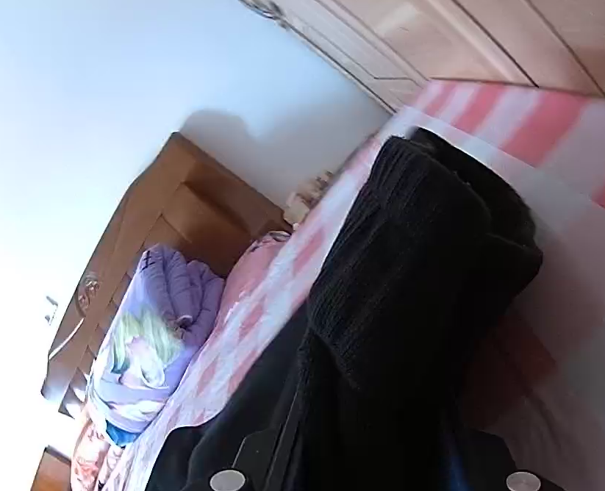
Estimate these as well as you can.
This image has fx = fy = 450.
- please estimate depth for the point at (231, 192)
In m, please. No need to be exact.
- About 1.87 meters.
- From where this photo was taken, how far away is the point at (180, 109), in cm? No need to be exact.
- Maybe 183 centimeters.
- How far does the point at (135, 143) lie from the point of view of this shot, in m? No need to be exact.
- 1.89 meters, roughly.
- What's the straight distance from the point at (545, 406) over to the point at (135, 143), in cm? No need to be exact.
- Around 201 centimeters, point to point.
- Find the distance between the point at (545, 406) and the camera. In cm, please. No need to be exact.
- Close to 13 centimeters.
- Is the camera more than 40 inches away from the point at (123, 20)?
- Yes
